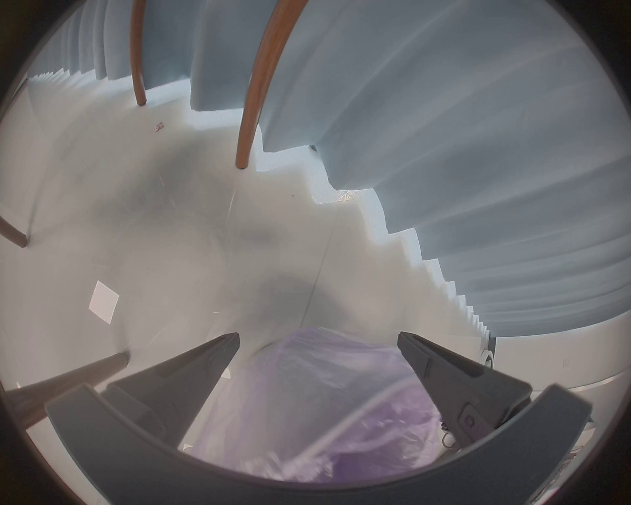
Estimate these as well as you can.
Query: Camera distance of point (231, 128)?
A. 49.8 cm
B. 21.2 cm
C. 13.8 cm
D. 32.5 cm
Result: D
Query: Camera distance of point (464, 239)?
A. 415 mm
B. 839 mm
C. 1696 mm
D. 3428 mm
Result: A
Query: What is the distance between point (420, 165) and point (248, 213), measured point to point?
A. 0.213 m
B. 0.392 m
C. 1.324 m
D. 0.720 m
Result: B
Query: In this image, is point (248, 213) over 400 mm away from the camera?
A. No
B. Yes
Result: A
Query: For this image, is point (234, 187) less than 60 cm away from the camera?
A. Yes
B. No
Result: A
